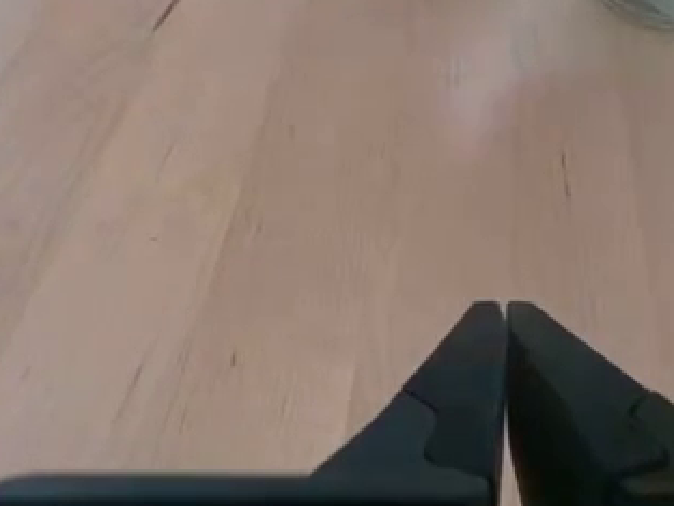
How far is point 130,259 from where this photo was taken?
0.724ft

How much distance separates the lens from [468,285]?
8.66 inches

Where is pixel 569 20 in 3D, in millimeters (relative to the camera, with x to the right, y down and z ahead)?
(108, -109, 311)

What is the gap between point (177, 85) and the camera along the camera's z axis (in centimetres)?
26.8

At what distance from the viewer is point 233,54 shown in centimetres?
28.0

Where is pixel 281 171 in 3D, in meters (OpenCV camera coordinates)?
(-0.018, -0.028, 0.245)

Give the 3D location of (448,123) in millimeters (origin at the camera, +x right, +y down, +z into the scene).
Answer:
(43, -50, 264)

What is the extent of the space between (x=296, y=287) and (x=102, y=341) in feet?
0.182

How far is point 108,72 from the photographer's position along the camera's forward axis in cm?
27.0

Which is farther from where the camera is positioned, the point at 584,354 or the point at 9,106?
the point at 9,106

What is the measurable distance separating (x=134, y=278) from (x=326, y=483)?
0.190 m

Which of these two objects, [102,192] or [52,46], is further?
[52,46]

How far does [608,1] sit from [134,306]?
0.839 feet

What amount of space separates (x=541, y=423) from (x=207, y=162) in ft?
0.618

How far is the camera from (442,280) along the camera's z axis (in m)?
0.221

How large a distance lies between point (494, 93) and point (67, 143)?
0.158m

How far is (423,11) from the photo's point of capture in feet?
1.004

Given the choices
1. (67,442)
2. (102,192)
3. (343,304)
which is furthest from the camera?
(102,192)

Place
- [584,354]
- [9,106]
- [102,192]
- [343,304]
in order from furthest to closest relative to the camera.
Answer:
[9,106] > [102,192] > [343,304] > [584,354]

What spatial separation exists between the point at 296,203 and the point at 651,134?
147mm

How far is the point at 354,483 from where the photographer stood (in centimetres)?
3.5

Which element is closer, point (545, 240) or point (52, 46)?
point (545, 240)

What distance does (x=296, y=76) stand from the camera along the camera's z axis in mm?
275
